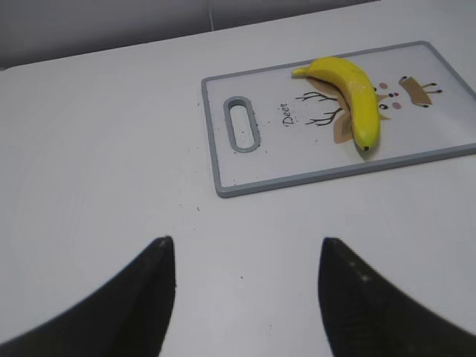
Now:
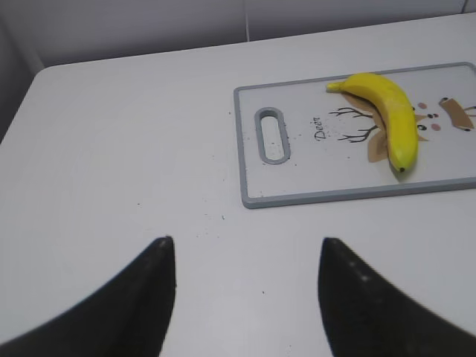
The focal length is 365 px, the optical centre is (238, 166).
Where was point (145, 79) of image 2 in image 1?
[110, 75]
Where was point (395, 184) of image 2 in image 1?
[360, 163]
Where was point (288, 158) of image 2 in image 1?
[259, 145]
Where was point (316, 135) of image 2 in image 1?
[284, 121]
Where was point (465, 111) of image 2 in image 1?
[424, 88]
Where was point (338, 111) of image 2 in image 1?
[304, 96]
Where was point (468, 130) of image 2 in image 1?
[426, 106]
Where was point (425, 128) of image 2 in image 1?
[386, 107]
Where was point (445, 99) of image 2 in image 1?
[405, 78]
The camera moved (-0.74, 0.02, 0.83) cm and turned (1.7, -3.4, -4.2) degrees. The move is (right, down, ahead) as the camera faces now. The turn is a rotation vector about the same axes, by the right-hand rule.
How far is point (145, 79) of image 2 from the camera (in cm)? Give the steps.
Match in image 1: (110, 75)
Lens distortion: small
Without the rotation = (110, 75) rotated by (-1.7, 3.4, 4.2) degrees = (141, 80)
Shift in x = 141 - 145 = -4 px, too small to triangulate
Estimated depth: about 62.4 cm
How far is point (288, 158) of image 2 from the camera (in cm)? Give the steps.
Match in image 1: (259, 145)
Lens distortion: small
Without the rotation = (259, 145) rotated by (-1.7, 3.4, 4.2) degrees = (282, 158)
Shift in x = 282 - 288 = -6 px, too small to triangulate
Estimated depth: about 46.1 cm
